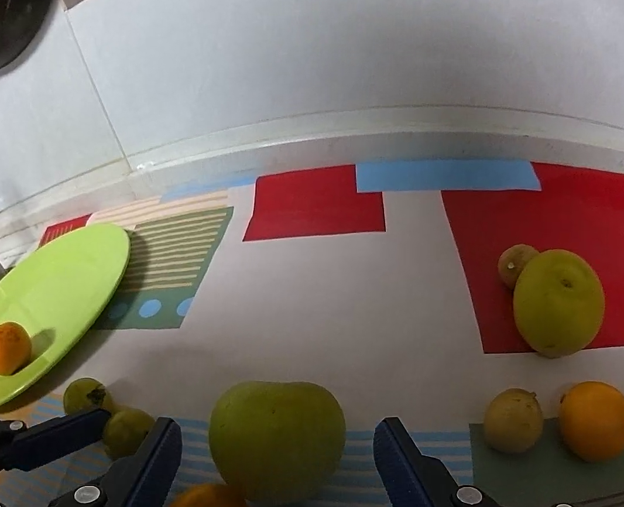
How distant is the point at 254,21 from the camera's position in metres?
0.259

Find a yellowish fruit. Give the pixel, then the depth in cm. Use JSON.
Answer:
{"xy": [513, 420], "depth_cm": 11.1}

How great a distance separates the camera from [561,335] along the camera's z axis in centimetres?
13.0

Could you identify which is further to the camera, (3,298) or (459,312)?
(3,298)

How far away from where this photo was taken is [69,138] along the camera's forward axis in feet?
1.091

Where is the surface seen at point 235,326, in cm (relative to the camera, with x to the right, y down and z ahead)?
(-4.4, 4.2, 20.1)

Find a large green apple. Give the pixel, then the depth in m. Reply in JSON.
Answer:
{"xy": [278, 442], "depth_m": 0.098}

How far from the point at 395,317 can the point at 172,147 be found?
27.9 centimetres

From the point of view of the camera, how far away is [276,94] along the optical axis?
0.302 m

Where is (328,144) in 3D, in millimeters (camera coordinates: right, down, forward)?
(15, -97, 310)

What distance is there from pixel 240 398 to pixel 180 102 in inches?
11.69

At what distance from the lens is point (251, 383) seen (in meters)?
0.119

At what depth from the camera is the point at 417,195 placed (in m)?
0.277

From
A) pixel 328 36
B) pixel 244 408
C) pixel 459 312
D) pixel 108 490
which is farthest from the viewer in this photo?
pixel 328 36

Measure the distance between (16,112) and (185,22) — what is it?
9.61 inches

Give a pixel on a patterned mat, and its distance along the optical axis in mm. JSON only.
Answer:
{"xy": [331, 214], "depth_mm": 275}

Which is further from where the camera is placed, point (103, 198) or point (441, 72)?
point (103, 198)

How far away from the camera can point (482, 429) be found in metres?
0.129

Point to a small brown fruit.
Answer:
(514, 265)

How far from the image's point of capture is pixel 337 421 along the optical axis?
4.35 inches

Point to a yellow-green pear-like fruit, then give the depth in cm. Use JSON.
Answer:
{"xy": [559, 303], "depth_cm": 13.0}

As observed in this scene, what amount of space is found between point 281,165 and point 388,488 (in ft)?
0.934
